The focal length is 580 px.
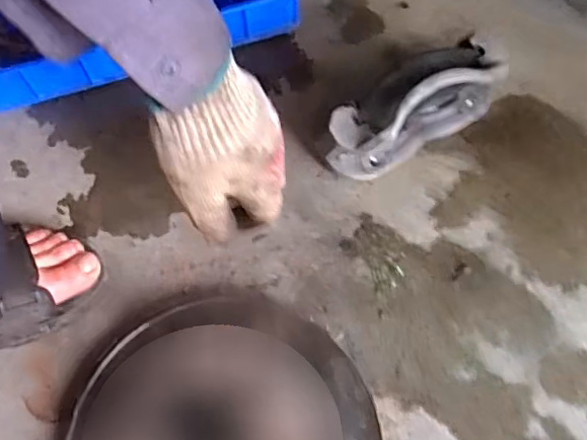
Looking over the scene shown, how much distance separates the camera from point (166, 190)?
1.960ft

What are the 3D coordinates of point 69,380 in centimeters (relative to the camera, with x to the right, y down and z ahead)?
(-19.9, 14.3, 51.1)

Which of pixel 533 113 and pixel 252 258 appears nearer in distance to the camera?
pixel 252 258

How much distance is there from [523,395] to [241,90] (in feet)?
1.19

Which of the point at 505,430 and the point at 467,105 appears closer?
the point at 505,430

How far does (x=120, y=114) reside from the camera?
25.15 inches

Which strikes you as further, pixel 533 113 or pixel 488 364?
pixel 533 113

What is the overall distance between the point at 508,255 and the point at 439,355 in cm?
12.0

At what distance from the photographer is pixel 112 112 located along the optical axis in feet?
2.10

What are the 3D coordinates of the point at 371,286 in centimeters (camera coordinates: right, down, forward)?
(7.4, 6.3, 55.3)

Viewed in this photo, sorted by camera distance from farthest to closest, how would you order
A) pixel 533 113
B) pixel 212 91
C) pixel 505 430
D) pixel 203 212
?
pixel 533 113
pixel 505 430
pixel 203 212
pixel 212 91

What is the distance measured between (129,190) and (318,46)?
10.96 inches

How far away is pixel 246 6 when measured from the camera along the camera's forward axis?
62.7 centimetres

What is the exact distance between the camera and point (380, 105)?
542mm

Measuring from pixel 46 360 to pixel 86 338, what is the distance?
39mm

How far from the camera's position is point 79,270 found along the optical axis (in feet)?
1.72

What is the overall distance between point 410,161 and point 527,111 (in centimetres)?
14.8

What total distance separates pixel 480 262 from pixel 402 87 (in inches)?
7.15

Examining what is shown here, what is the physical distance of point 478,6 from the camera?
0.71 meters

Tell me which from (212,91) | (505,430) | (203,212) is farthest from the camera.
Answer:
(505,430)

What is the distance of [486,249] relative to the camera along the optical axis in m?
0.57

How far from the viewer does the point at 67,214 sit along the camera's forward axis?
59.2 centimetres

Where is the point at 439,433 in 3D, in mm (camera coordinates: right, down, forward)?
(123, 180, 497)
